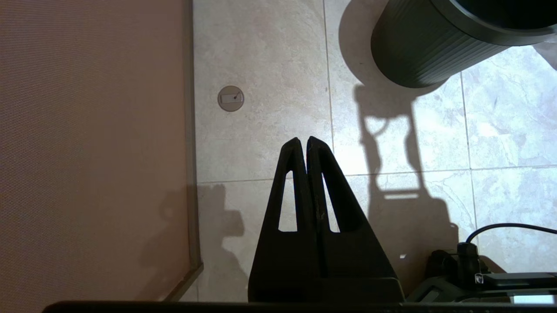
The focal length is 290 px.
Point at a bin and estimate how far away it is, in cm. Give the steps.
Position in the image: (426, 48)
Endpoints: (370, 44), (535, 44)
Apparent size = 535 - 370 = 165 px
Actual size: about 29.3 cm
Depth = focal length * actual size / apparent size = 290 * 29.3 / 165 = 51.5 cm
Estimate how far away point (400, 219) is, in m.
0.620
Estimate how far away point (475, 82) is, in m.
0.641
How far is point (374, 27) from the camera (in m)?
0.651
